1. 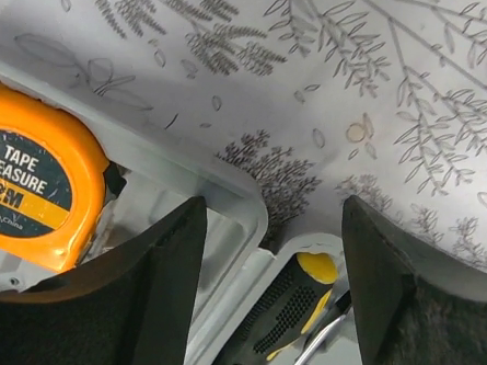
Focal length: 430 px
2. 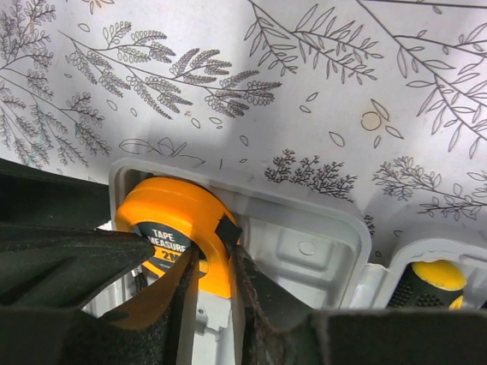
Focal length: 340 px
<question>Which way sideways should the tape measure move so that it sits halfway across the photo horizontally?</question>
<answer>left</answer>
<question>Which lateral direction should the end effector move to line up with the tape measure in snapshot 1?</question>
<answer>left</answer>
